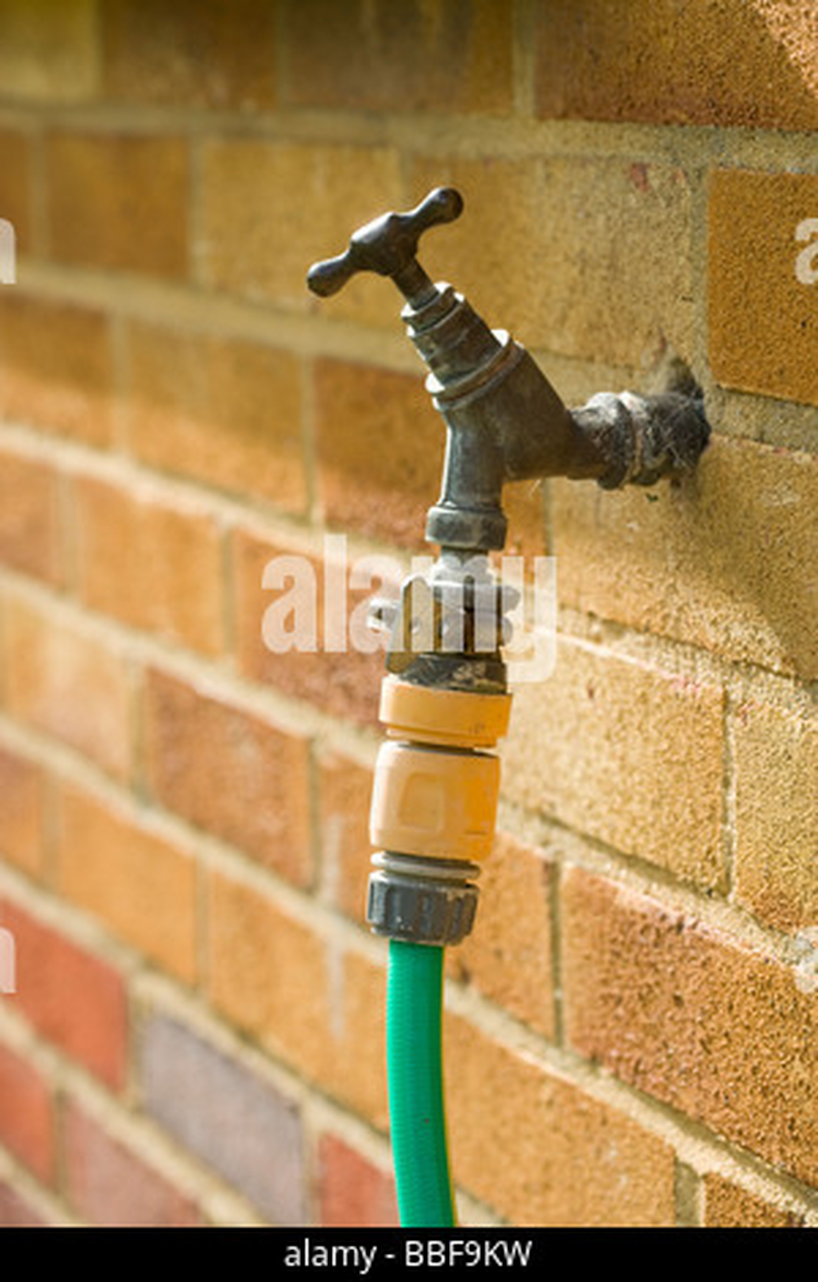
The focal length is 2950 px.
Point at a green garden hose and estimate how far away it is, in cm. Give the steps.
Pixel: (418, 1086)
Edges: (410, 945), (426, 1226)
Span in the image = √((426 − 410)² + (1226 − 945)²) = 281 px
Real span ≈ 8.6 cm
Distance = focal length × real span ÷ span in the image = 2950 × 8.6 ÷ 281 = 90.3 cm
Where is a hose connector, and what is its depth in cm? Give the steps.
Pixel: (434, 808)
Edges: (418, 942), (448, 691)
Span in the image = √((448 − 418)² + (942 − 691)²) = 253 px
Real span ≈ 7.6 cm
Distance = focal length × real span ÷ span in the image = 2950 × 7.6 ÷ 253 = 88.6 cm
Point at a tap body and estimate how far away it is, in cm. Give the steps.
Pixel: (508, 396)
Edges: (342, 255), (617, 486)
Span in the image = √((617 − 342)² + (486 − 255)²) = 359 px
Real span ≈ 10.8 cm
Distance = focal length × real span ÷ span in the image = 2950 × 10.8 ÷ 359 = 88.7 cm
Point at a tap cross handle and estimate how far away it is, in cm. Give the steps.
Pixel: (391, 249)
Edges: (314, 293), (462, 205)
Span in the image = √((462 − 314)² + (293 − 205)²) = 172 px
Real span ≈ 5.0 cm
Distance = focal length × real span ÷ span in the image = 2950 × 5.0 ÷ 172 = 85.8 cm
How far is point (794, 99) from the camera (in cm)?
87.0
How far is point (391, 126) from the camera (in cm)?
106.7
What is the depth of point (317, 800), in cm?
117.2
